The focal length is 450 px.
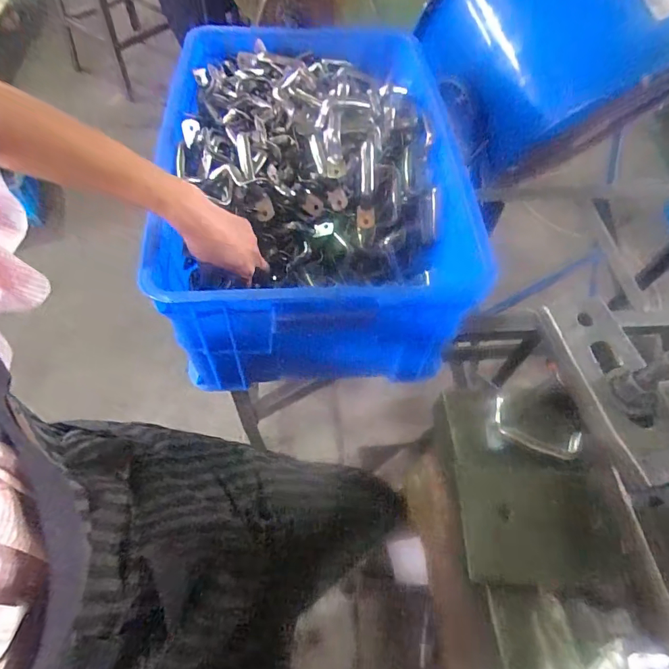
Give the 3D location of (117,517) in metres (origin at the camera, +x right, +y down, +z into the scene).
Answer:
(-0.175, 0.148, 0.359)

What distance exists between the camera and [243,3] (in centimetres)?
147.5

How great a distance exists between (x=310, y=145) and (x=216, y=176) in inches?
4.92

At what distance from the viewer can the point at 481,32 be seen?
83.8 cm

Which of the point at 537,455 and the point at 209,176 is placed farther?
the point at 209,176

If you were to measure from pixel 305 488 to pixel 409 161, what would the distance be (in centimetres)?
44.0

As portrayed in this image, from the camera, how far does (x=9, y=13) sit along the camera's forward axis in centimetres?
189.4

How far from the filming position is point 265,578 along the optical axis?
18.48 inches

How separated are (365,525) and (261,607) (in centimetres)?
17.4

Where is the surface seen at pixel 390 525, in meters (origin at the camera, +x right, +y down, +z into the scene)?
(0.076, 0.257, 0.601)

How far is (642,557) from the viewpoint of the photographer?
12.67 inches

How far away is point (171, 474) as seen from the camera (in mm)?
432

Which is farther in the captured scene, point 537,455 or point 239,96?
point 239,96

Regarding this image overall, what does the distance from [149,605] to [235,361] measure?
24.9 cm

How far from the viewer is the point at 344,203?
0.588m

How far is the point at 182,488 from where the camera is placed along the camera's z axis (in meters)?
0.426

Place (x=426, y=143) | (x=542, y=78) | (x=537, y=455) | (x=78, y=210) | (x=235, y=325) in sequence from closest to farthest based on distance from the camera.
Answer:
(x=537, y=455)
(x=235, y=325)
(x=426, y=143)
(x=542, y=78)
(x=78, y=210)

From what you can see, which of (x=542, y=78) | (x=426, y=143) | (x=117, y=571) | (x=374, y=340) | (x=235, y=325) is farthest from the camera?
(x=542, y=78)

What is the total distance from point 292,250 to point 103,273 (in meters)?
0.894

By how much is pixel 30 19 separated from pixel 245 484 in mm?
2343

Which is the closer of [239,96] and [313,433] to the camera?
[239,96]

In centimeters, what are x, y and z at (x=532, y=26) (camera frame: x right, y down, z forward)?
(41.2, -64.1, 92.9)

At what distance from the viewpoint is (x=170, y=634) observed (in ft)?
1.176
